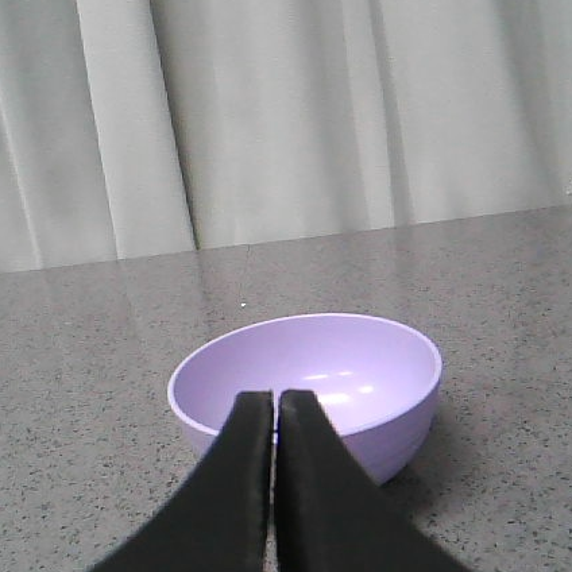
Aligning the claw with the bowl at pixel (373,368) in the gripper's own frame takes 55 millimetres to the right and 111 millimetres down.
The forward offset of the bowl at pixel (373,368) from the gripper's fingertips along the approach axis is 224 millimetres.
